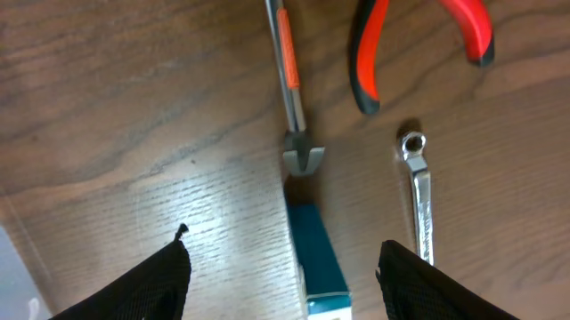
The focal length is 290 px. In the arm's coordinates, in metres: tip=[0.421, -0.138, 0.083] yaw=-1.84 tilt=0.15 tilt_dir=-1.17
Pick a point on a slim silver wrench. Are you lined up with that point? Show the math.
Slim silver wrench: at (412, 141)
Spot straight below the gripper: (265, 165)
Offset right in the picture ≈ 0.093 m
Offset up in the picture ≈ 0.015 m
Picture right, in the arm's axes = (cos(yaw), sin(yaw)) = (cos(-1.84), sin(-1.84)) = (-0.266, -0.964)
Picture up, in the arm's axes = (-sin(yaw), cos(yaw)) = (0.964, -0.266)
Move = offset right * picture right + offset up * picture up = 0.093 * (-0.266, -0.964) + 0.015 * (0.964, -0.266) = (-0.010, -0.094) m
Goal = tip + move = (0.421, -0.138) + (-0.010, -0.094) = (0.411, -0.232) m
Distance to move = sqrt((-0.010)^2 + (-0.094)^2) = 0.095 m
Lined up (within 0.02 m)? 0.095 >= 0.02, so no
